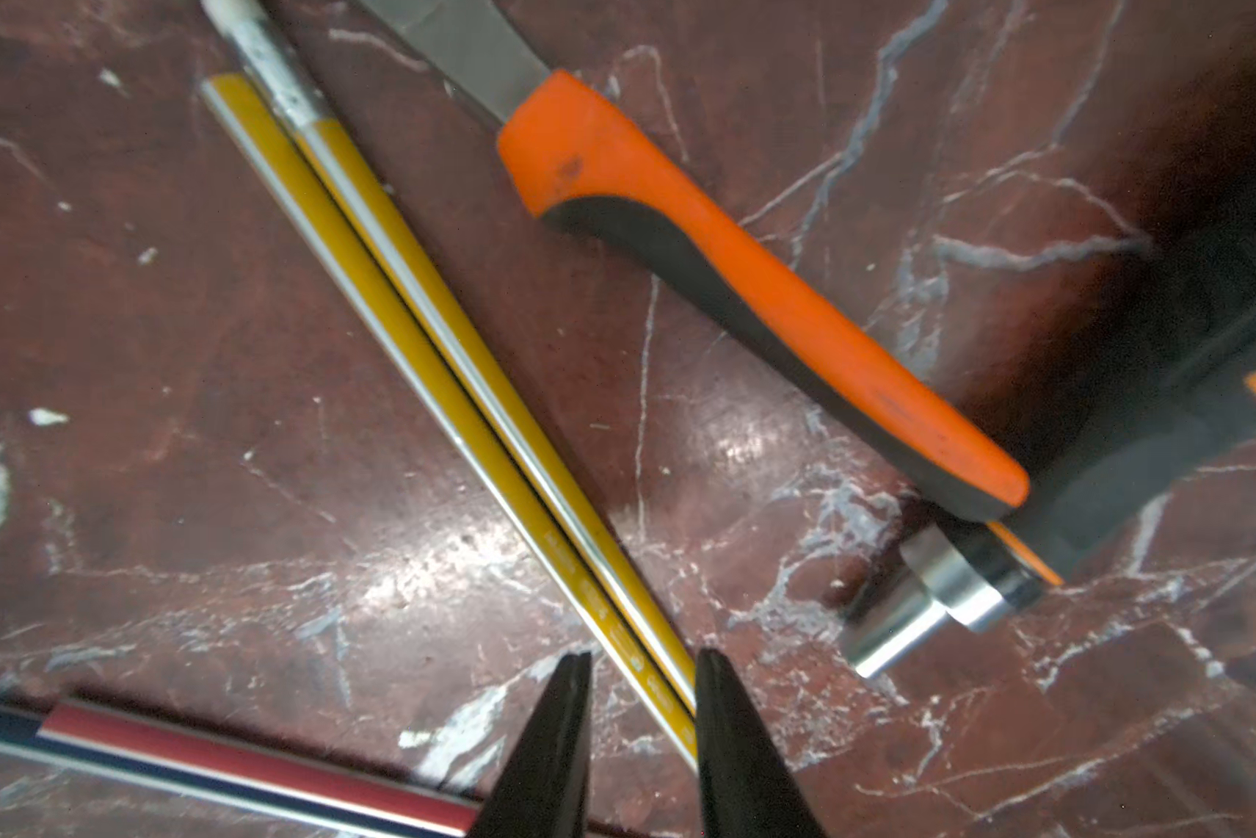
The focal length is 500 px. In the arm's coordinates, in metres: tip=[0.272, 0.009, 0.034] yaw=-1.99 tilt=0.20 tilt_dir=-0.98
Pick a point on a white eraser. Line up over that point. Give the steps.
White eraser: pixel (230, 4)
Going straight down, the gripper lands at: (634, 597)
Offset right in the picture ≈ -0.062 m
Offset up in the picture ≈ 0.107 m
Picture right, in the arm's axes = (cos(yaw), sin(yaw)) = (cos(-1.99), sin(-1.99)) = (-0.407, -0.913)
Picture up, in the arm's axes = (-sin(yaw), cos(yaw)) = (0.913, -0.407)
Move = offset right × picture right + offset up × picture up = -0.062 × (-0.407, -0.913) + 0.107 × (0.913, -0.407) = (0.123, 0.013) m
Goal = tip + move = (0.272, 0.009) + (0.123, 0.013) = (0.395, 0.022) m
Length of the move = √(0.123² + 0.013²) = 0.124 m
Lined up before moving (within 0.02 m)? 0.124 ≥ 0.02, so no
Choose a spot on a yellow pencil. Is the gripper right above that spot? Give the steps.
Yellow pencil: pixel (240, 111)
Going straight down, the gripper lands at: (634, 597)
Offset right in the picture ≈ -0.064 m
Offset up in the picture ≈ 0.094 m
Picture right, in the arm's axes = (cos(yaw), sin(yaw)) = (cos(-1.99), sin(-1.99)) = (-0.407, -0.913)
Picture up, in the arm's axes = (-sin(yaw), cos(yaw)) = (0.913, -0.407)
Move = offset right × picture right + offset up × picture up = -0.064 × (-0.407, -0.913) + 0.094 × (0.913, -0.407) = (0.112, 0.020) m
Goal = tip + move = (0.272, 0.009) + (0.112, 0.020) = (0.384, 0.029) m
Length of the move = √(0.112² + 0.020²) = 0.114 m
Lined up (within 0.02 m)? 0.114 ≥ 0.02, so no
